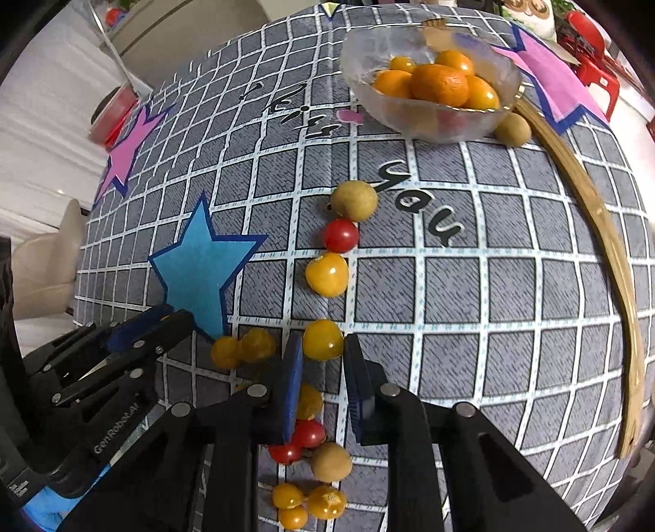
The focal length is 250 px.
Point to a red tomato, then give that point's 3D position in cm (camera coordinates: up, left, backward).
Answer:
(341, 235), at (2.3, -1.0, -13.4)

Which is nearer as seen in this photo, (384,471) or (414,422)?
(414,422)

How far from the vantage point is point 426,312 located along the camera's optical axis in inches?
5.05

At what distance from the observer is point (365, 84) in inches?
4.21

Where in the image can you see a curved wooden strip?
[602, 229]

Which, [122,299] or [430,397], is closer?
[430,397]

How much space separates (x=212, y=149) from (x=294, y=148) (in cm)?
9.5

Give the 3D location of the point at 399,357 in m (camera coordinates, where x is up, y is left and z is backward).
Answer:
(-0.043, -0.042, -0.129)

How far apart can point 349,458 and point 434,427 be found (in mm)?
82

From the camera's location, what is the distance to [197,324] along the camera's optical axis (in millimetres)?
173

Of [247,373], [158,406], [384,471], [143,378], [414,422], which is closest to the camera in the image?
[414,422]

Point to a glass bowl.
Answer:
(430, 119)

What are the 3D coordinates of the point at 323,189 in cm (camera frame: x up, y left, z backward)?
(5.9, -0.1, -15.9)

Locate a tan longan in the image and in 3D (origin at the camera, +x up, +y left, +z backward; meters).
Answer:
[354, 201], at (0.041, -0.017, -0.129)

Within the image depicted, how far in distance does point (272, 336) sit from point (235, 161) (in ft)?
0.477

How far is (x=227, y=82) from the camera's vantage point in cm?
22.7

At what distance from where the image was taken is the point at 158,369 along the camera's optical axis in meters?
0.181

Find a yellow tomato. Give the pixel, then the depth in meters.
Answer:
(328, 273), 0.130 meters

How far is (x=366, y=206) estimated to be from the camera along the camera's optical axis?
130 mm

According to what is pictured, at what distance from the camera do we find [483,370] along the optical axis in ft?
0.370

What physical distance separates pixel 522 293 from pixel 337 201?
0.398 feet

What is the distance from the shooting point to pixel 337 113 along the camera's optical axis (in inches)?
6.63
